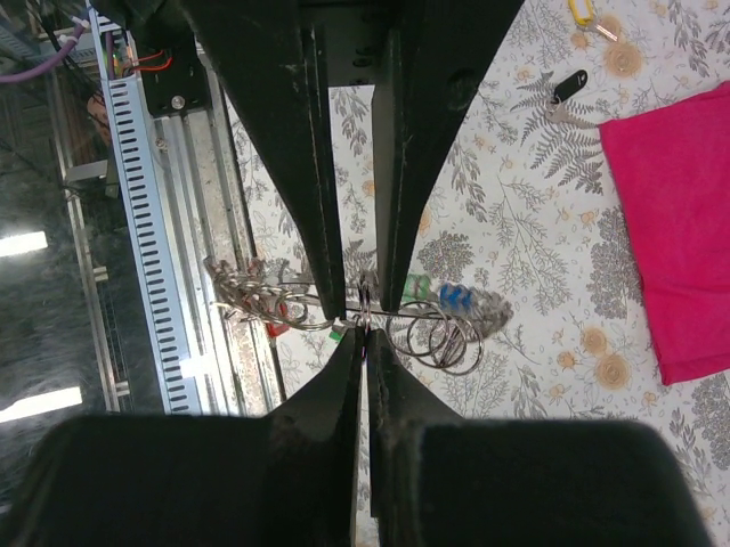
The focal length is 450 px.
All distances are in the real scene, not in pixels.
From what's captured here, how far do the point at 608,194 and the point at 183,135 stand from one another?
19.44 inches

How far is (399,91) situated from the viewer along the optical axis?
0.098 m

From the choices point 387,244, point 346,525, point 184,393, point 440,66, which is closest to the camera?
point 346,525

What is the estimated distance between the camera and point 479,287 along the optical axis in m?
0.507

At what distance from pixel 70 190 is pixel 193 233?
0.149 m

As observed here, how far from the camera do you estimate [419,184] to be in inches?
4.57

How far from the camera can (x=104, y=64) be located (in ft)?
1.655

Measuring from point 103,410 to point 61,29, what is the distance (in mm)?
442

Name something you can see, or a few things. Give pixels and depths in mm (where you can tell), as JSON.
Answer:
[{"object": "yellow key", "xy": [582, 13]}, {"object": "black key", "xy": [565, 87], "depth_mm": 508}, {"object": "slotted cable rail", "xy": [149, 228]}, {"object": "blue tag", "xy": [455, 299]}, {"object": "thin metal keyring", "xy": [363, 305]}]

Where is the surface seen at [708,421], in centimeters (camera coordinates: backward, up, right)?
(-50.7, -16.4, 39.0)

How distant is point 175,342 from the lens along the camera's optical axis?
49.5 centimetres

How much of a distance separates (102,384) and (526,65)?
0.606 m

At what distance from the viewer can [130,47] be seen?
507 millimetres

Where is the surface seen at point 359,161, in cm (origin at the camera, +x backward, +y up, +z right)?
(-50.9, 13.4, -1.0)

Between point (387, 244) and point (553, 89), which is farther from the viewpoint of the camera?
point (553, 89)

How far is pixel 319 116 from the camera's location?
0.326 feet

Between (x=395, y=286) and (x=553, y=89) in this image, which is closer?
(x=395, y=286)

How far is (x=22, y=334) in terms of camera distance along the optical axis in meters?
0.491
